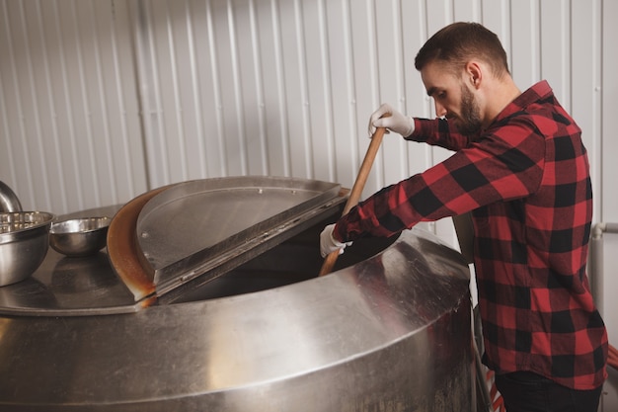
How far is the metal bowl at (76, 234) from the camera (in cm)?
175.9
